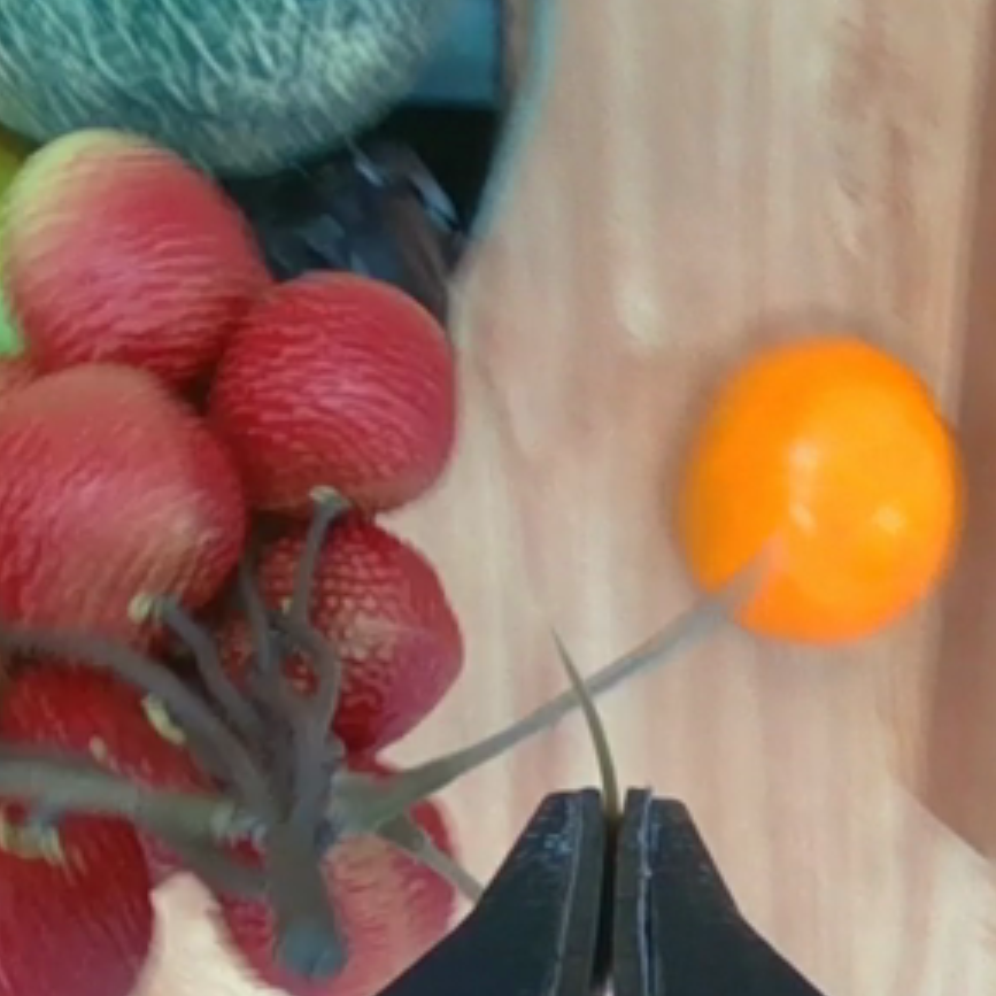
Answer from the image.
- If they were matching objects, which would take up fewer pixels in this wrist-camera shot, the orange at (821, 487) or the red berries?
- the orange
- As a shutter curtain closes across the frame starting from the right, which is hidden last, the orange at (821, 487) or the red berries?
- the red berries
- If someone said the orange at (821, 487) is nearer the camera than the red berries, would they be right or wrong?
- wrong
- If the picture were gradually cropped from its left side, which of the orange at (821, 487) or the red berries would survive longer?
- the orange
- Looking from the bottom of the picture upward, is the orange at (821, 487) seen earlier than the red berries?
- no
